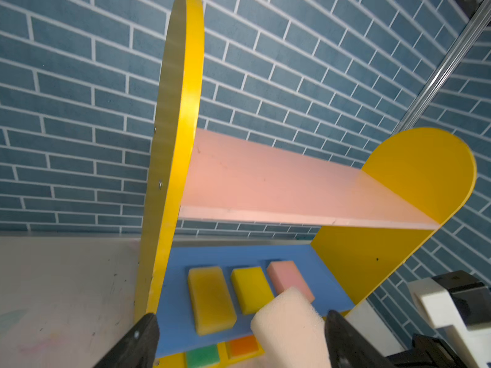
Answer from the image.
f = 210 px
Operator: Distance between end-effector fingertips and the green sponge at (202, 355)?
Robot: about 426 millimetres
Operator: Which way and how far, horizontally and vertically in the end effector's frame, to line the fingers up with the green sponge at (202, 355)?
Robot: left 73 millimetres / down 374 millimetres
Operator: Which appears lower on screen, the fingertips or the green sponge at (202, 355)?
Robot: the green sponge at (202, 355)
